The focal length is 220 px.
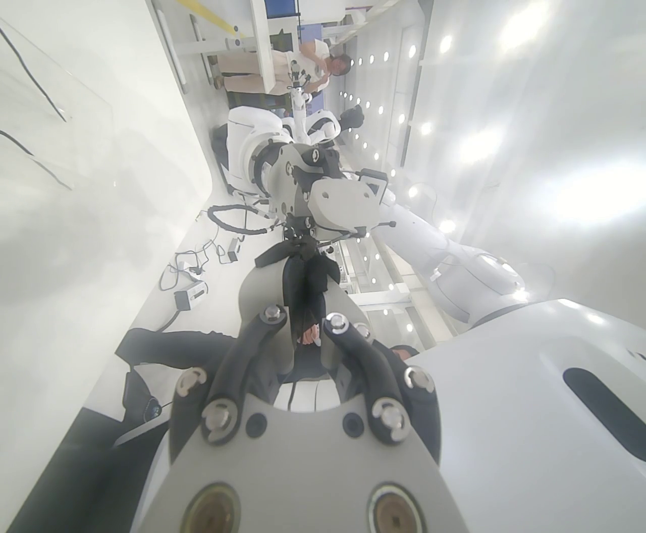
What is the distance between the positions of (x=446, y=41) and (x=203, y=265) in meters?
5.598

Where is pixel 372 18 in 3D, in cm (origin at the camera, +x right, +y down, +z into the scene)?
(131.7, -525.6, 481.6)

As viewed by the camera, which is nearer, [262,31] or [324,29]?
[262,31]

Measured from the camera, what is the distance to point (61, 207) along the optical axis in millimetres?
221

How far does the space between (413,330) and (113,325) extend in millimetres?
4787

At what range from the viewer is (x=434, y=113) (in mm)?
4442

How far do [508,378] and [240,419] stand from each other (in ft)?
0.985

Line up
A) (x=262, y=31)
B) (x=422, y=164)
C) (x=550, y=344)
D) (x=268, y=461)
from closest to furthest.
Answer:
(x=268, y=461) → (x=550, y=344) → (x=262, y=31) → (x=422, y=164)

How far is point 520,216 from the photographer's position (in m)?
3.480

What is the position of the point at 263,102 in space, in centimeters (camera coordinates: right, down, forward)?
(-55.2, -188.9, 262.0)

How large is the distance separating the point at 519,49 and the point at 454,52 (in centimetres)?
109.9

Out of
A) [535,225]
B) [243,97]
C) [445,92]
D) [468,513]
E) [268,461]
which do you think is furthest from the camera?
[445,92]

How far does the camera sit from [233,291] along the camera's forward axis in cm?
234.1

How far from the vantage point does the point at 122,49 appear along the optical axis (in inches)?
12.58

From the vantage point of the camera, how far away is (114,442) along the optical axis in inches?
19.52

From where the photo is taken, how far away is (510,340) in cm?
26.8

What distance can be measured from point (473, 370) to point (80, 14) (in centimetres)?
61.6

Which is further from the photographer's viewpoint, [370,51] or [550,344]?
[370,51]

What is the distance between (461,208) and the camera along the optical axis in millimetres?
4308

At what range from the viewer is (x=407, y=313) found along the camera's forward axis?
453.8cm

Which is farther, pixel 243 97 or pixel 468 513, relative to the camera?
pixel 243 97

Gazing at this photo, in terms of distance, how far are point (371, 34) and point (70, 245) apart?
704.6 cm

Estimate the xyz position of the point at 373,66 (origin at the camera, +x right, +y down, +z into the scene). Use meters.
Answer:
(1.447, -4.547, 5.166)
